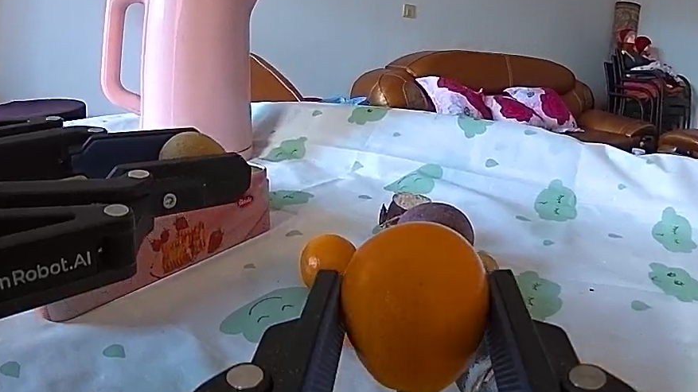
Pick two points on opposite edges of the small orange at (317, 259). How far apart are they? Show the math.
Physical size ≈ 3.4 cm
Opposite edges: (299, 268), (351, 243)
Apparent size = √((351 - 299)² + (268 - 243)²) = 58 px
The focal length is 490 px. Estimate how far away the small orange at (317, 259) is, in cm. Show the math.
Depth = focal length · physical size / apparent size = 490 · 3.4 / 58 = 28.7 cm
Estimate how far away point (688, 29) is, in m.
3.868
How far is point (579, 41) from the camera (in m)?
4.142
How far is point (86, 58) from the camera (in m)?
2.081
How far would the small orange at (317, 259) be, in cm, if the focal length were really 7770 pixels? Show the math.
Depth = focal length · physical size / apparent size = 7770 · 3.4 / 58 = 455.5 cm
